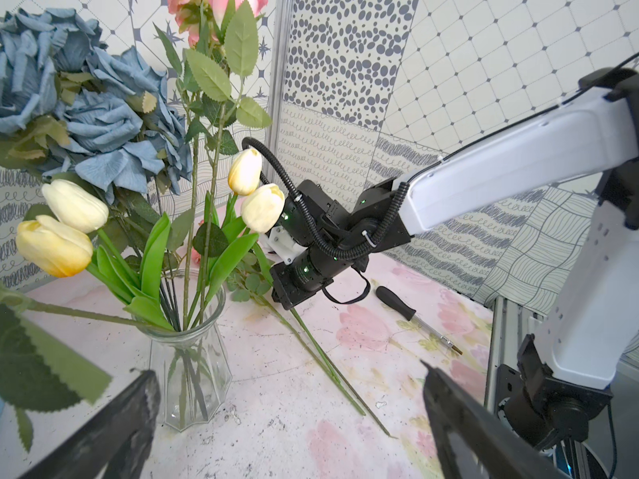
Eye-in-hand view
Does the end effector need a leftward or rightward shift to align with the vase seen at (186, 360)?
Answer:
left
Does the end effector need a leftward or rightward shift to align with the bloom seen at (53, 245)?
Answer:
left
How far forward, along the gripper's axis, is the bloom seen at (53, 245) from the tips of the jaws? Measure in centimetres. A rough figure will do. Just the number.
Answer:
9
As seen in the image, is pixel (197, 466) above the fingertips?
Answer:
no
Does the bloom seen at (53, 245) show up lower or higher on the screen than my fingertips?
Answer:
higher
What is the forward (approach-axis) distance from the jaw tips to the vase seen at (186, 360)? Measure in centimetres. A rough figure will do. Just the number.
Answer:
14
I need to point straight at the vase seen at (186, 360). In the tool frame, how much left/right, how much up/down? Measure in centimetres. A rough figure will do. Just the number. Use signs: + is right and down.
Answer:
[-11, 16]
